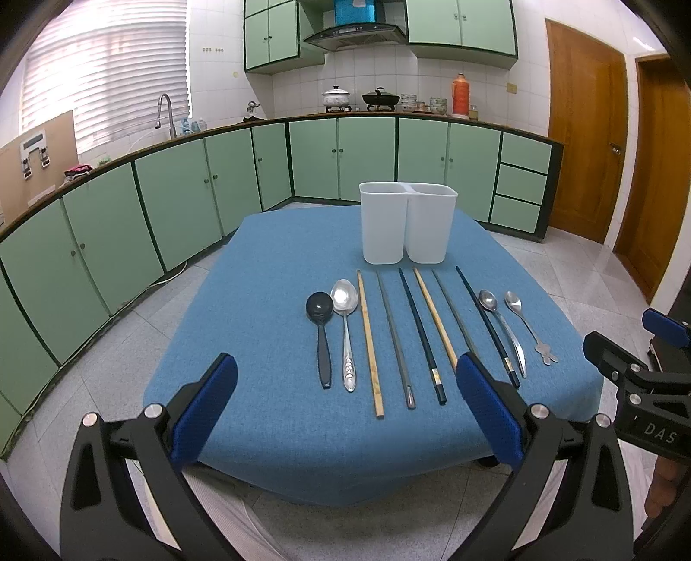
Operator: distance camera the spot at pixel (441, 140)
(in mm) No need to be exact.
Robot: 1532 millimetres
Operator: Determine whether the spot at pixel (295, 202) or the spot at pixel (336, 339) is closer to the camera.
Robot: the spot at pixel (336, 339)
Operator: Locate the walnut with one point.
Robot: There isn't a walnut in this view.
